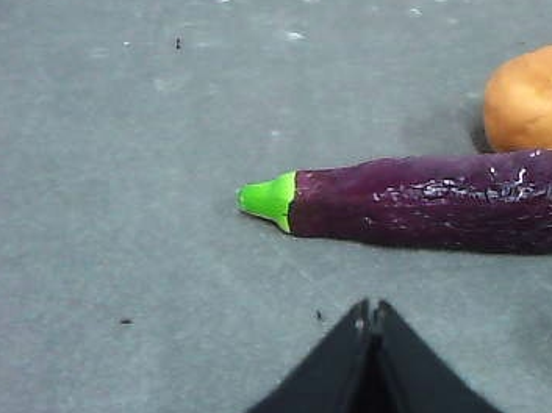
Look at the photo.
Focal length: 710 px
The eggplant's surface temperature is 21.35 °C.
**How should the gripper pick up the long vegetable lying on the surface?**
Gently, around its middle

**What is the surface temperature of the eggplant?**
21.35 °C

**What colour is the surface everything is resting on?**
Grey

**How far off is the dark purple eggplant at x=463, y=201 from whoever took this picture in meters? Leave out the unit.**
0.287

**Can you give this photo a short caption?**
A glossy toy-like eggplant lies beside a rounded orange object on a grey surface.

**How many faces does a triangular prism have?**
Five

